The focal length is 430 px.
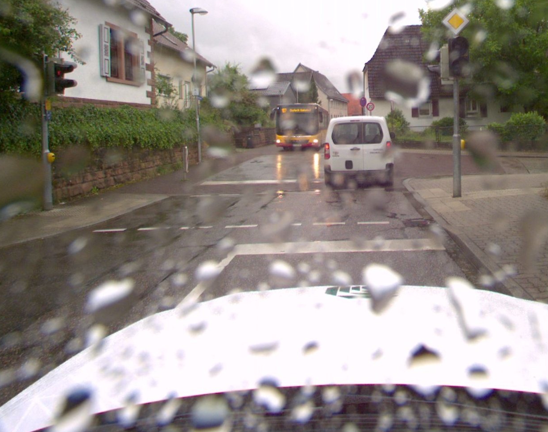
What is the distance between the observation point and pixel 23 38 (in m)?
8.18

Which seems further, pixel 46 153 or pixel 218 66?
pixel 218 66

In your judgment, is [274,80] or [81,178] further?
[274,80]

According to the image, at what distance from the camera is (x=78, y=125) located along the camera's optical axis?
36.9 feet

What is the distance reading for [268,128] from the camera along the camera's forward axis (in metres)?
35.0

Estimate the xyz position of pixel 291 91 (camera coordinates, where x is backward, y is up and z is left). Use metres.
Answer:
(-52.40, 15.17, -2.25)

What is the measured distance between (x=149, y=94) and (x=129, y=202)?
1006cm

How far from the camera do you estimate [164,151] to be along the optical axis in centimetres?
1589

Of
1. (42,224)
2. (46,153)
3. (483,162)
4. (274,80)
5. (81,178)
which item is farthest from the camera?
(274,80)

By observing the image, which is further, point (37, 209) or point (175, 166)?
point (175, 166)

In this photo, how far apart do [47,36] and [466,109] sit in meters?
28.8

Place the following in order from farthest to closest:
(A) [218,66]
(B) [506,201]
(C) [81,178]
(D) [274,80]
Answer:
(D) [274,80] → (A) [218,66] → (C) [81,178] → (B) [506,201]

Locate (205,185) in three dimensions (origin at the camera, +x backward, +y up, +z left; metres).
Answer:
(-12.76, 0.91, 1.82)

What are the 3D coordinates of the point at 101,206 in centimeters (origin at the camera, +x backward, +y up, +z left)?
(-1009, 30, 350)

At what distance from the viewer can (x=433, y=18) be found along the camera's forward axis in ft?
25.1

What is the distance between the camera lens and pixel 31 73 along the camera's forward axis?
8.93 m

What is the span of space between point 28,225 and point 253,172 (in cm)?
729

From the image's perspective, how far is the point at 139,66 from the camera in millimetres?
17908

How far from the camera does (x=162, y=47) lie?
26.0 meters

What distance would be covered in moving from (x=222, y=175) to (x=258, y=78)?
53396mm

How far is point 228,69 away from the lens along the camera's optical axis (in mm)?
40038

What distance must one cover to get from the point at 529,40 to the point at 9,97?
2355 centimetres

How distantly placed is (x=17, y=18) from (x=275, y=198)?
5646mm
